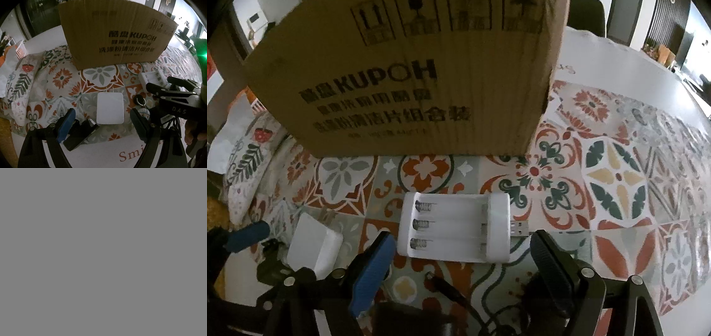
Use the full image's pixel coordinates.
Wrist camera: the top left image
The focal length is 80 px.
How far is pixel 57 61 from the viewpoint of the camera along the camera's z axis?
0.193 m

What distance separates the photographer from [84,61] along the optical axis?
0.152 metres

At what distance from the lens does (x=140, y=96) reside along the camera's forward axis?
14.9 centimetres

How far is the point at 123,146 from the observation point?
0.116 m

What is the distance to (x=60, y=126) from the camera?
70mm

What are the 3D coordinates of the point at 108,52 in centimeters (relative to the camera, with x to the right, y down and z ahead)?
(1.2, -6.8, 14.1)

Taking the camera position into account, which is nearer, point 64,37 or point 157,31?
point 157,31

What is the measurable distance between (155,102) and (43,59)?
346mm

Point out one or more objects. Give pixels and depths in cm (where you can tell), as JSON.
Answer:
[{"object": "black keyring fob", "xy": [139, 99]}, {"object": "patterned tablecloth", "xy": [62, 77], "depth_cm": 17.1}, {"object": "white plug adapter", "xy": [110, 108], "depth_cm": 12.4}]

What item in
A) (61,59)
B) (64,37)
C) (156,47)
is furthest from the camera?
(64,37)

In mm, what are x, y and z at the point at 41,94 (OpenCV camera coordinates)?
(-151, 16, 152)

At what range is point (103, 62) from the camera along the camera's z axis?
6.58 inches

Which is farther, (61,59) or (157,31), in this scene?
(61,59)

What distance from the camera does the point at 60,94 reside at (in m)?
0.154

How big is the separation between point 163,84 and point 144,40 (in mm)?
115

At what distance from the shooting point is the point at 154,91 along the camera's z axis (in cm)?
11.7

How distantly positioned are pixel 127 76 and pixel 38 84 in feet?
0.762

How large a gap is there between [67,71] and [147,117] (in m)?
0.198
